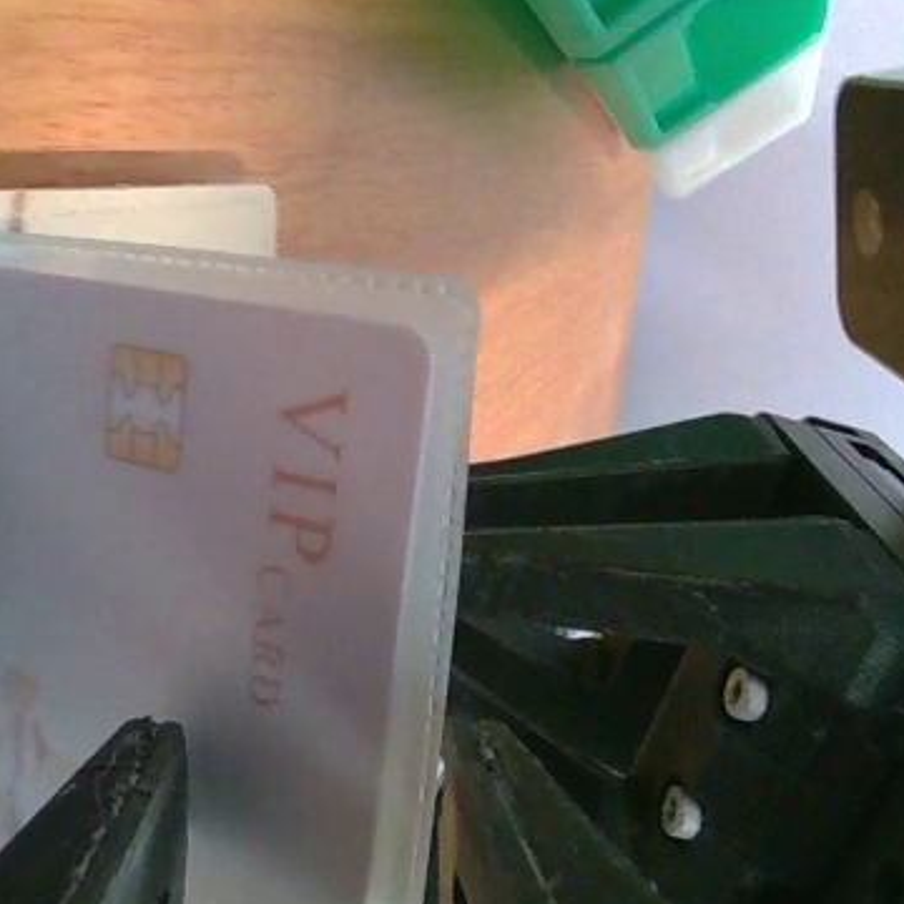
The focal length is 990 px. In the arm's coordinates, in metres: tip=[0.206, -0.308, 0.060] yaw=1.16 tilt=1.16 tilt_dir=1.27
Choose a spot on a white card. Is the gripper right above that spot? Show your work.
White card: pixel (179, 473)
Where the gripper would land: (20, 682)
Offset right in the picture ≈ -0.002 m
Offset up in the picture ≈ 0.030 m
Picture right, in the arm's axes = (cos(yaw), sin(yaw)) = (cos(1.16), sin(1.16)) = (0.399, 0.917)
Picture up, in the arm's axes = (-sin(yaw), cos(yaw)) = (-0.917, 0.399)
Move = offset right × picture right + offset up × picture up = -0.002 × (0.399, 0.917) + 0.030 × (-0.917, 0.399) = (-0.028, 0.010) m
Target = tip + move = (0.206, -0.308) + (-0.028, 0.010) = (0.178, -0.298) m
Distance to move = √((-0.028)² + 0.010²) = 0.030 m
Lined up (within 0.02 m)? 0.030 ≥ 0.02, so no
